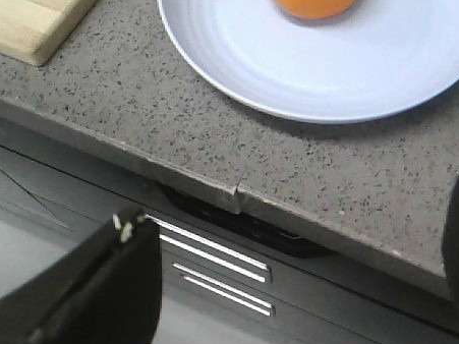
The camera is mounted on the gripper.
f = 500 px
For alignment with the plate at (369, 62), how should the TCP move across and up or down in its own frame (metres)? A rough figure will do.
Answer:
right 0.05 metres / down 0.02 metres
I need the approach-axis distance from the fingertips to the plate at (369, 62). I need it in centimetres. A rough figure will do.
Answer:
~23 centimetres
